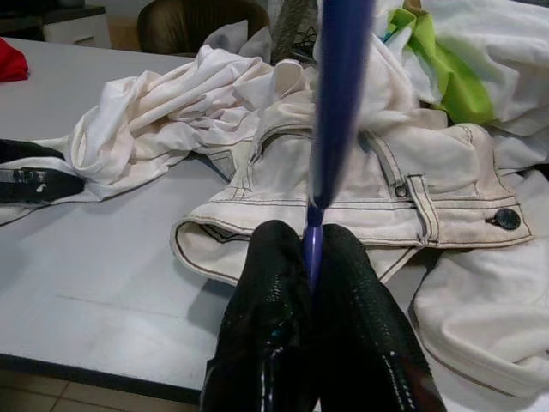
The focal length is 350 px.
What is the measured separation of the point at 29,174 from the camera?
0.269 meters

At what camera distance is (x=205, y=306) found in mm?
224

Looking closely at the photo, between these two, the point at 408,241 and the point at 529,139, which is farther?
the point at 529,139

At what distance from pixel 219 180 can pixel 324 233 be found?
0.275 meters

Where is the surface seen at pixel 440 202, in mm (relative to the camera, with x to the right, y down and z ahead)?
(110, 0, 233)

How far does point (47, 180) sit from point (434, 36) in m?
0.364

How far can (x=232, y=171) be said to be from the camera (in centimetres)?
33.0

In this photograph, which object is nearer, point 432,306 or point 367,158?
point 432,306

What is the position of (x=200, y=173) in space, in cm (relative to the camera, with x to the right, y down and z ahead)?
(-8.0, -3.0, 35.9)

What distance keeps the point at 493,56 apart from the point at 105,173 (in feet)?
1.138

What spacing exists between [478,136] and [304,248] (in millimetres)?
234

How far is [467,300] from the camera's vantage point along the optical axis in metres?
0.215

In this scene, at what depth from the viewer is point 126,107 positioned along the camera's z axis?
0.326 metres

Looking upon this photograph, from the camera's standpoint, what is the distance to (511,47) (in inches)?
11.08

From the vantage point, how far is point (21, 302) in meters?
0.217

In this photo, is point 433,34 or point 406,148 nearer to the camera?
point 406,148

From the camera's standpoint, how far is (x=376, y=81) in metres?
0.281

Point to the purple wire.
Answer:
[340,95]
